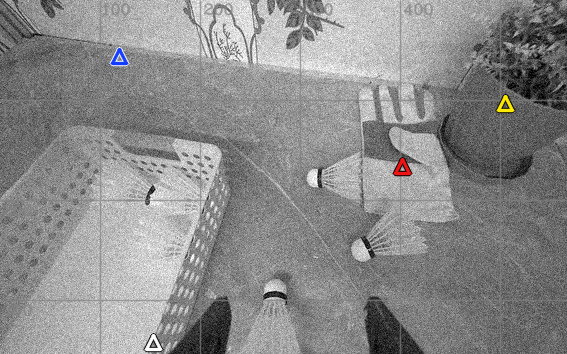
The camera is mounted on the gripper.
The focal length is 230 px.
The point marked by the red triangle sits 0.352 m from the camera.
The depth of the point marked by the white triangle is 0.187 m.
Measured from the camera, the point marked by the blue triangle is 0.526 m away.
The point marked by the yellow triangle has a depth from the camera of 0.253 m.
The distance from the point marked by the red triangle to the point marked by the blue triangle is 0.629 m.
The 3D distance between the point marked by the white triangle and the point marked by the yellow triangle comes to 0.425 m.
